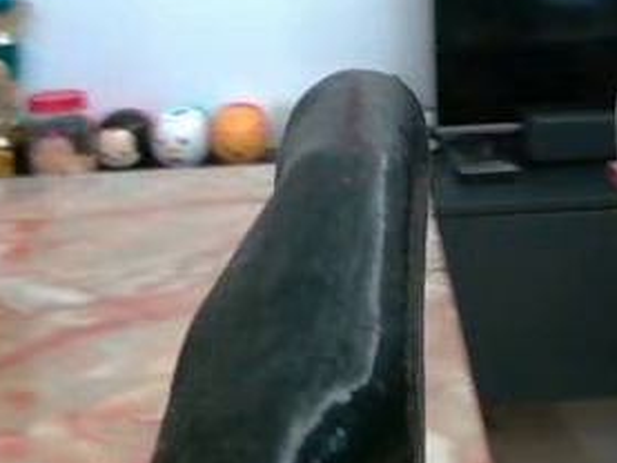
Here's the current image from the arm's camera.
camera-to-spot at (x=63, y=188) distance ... 99.3 centimeters.
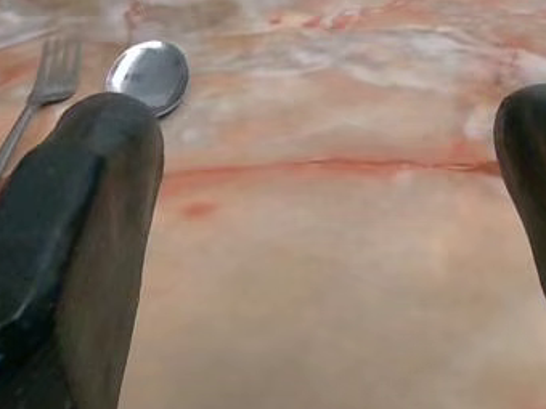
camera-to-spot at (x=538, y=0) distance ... 39.0 centimeters.
